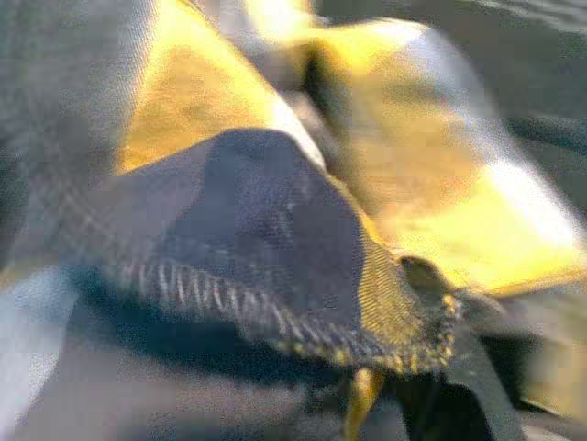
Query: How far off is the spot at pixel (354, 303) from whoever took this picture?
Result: Around 70 millimetres.
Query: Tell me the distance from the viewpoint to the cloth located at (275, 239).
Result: Around 67 millimetres.
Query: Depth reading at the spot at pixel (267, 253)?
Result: Around 65 millimetres.
